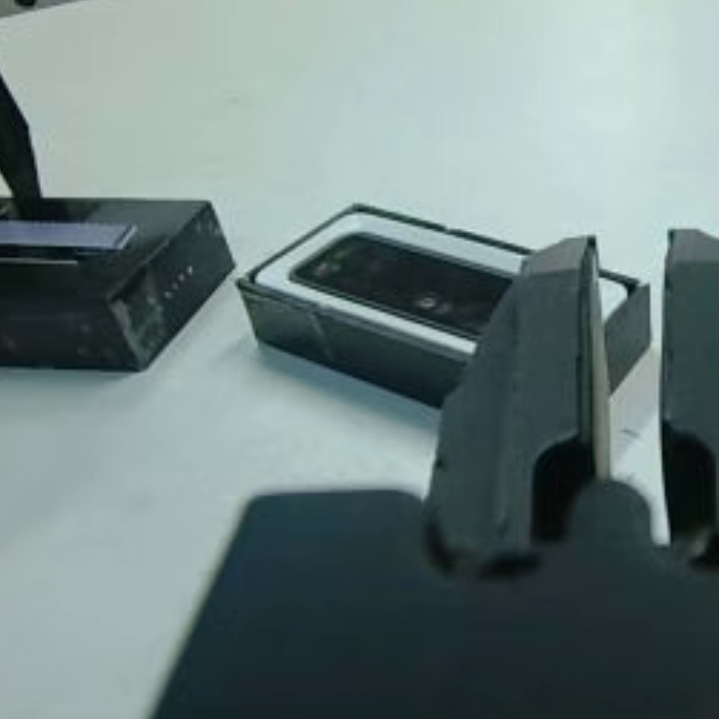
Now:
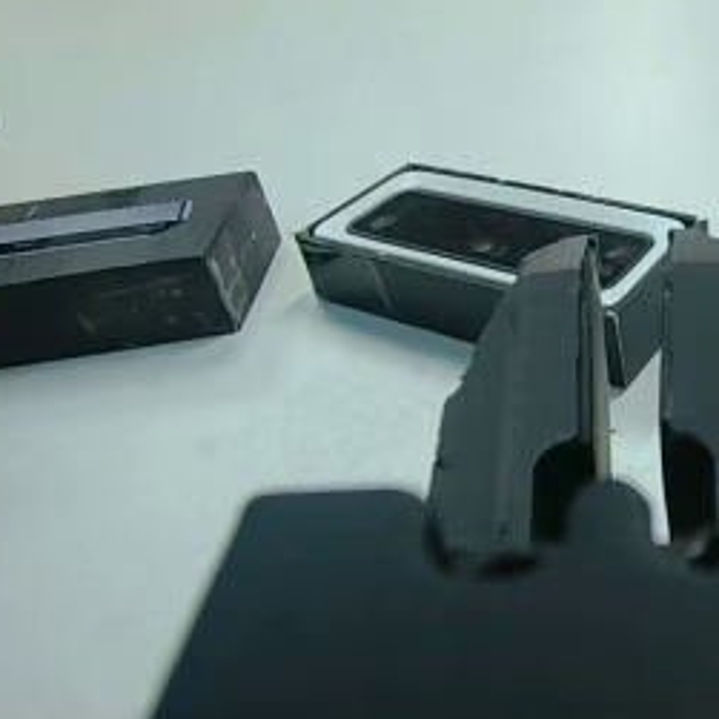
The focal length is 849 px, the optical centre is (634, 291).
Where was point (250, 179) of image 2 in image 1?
[204, 210]
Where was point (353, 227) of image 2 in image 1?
[295, 274]
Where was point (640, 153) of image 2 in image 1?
[591, 191]
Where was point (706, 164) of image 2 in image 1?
[656, 207]
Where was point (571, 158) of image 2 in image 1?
[522, 193]
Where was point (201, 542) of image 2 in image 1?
[130, 611]
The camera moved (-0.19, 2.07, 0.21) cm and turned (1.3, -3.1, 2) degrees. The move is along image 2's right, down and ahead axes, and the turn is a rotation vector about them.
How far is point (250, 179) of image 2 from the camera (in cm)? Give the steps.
Same point in image 1: (204, 210)
Lens distortion: small
With the camera's turn undone = (204, 210) rotated by (-1.3, 3.1, -2) degrees = (259, 245)
Disparity in y = 245 - 179 = 66 px
Pixels from centre = 245 - 291 = -46 px
Depth = (focal length * move down - pixels from centre * move ahead) / disparity = (849 * 2.07 - (-46) * 0.21) / 66 = (1757.43 - (-9.66)) / 66 = 1767.09 / 66 = 26.8 cm
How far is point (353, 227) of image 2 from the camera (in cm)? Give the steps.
Same point in image 1: (295, 274)
Lens distortion: small
With the camera's turn undone = (295, 274) rotated by (-1.3, 3.1, -2) degrees = (347, 304)
Disparity in y = 304 - 227 = 77 px
Pixels from centre = 304 - 291 = 13 px
Depth = (focal length * move down - pixels from centre * move ahead) / disparity = (849 * 2.07 - 13 * 0.21) / 77 = (1757.43 - 2.73) / 77 = 1754.7 / 77 = 22.8 cm
